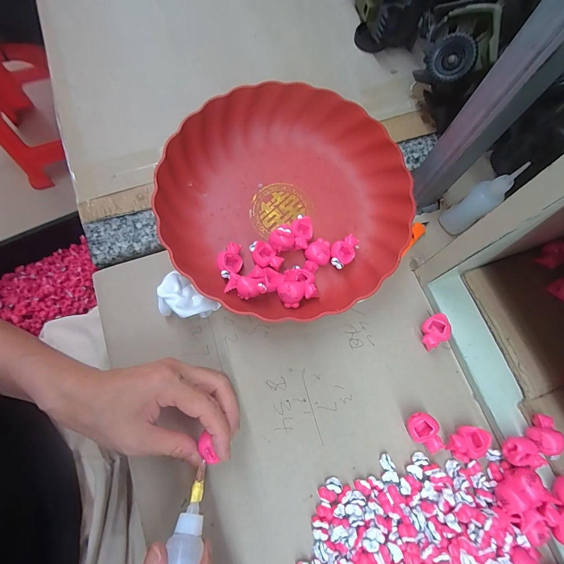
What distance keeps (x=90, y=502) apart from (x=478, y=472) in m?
0.392

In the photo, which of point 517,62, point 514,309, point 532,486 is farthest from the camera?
point 514,309

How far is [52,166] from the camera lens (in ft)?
3.541

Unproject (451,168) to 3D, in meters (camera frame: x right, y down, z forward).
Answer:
(0.161, -0.108, 0.299)

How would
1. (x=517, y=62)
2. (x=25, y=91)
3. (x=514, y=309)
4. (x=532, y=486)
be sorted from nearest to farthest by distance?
1. (x=517, y=62)
2. (x=532, y=486)
3. (x=514, y=309)
4. (x=25, y=91)

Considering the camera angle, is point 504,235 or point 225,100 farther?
point 225,100

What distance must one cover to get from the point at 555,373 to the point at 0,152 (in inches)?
60.69

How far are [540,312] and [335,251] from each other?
212 mm

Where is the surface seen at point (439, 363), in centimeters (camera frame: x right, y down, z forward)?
(15.8, 8.1, 31.5)

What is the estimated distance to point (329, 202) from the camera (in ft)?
1.179

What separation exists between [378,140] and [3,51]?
3.251 feet

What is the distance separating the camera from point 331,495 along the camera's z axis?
10.65 inches

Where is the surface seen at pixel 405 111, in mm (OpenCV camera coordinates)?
(155, -215, 394)

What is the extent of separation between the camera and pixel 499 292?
0.319 metres

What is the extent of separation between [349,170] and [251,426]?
29.3 cm

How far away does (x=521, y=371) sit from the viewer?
296 mm

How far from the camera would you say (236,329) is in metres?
0.317

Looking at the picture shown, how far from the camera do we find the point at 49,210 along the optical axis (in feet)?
3.874

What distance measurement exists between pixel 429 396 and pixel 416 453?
0.173 feet

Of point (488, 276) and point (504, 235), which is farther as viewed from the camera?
point (488, 276)

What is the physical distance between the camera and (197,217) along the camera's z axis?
13.39 inches

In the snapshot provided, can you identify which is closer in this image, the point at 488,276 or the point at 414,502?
the point at 414,502

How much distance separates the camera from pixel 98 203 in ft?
1.107
